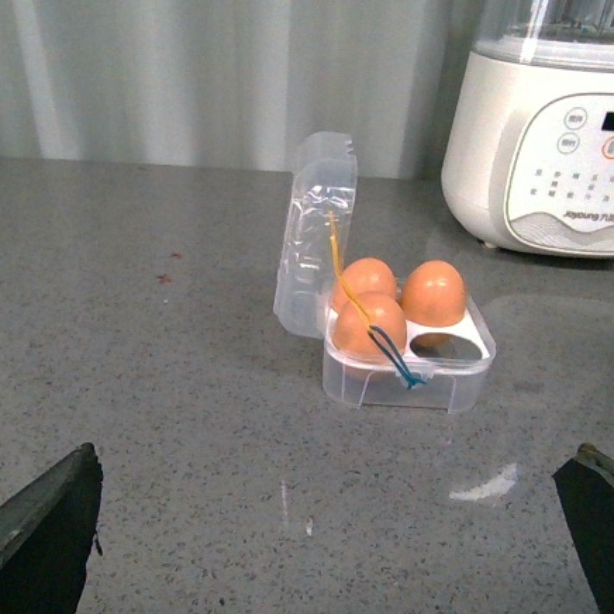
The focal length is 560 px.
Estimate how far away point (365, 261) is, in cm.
35.7
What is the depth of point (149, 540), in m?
0.246
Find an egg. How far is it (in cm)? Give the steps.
Position in the image: (435, 296)
Endpoints: (402, 293), (466, 293)
Size in pixels = 466 - 402 = 64 px
True size ≈ 3.9 cm
Distance = focal length × true size / size in pixels = 560 × 3.9 / 64 = 34.1 cm
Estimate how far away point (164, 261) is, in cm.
49.0
